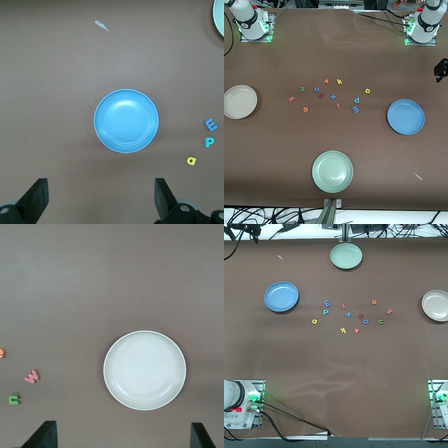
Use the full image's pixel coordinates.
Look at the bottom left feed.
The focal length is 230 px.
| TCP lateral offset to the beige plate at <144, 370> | 2 cm to the right |
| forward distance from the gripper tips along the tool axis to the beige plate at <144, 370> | 40 cm |
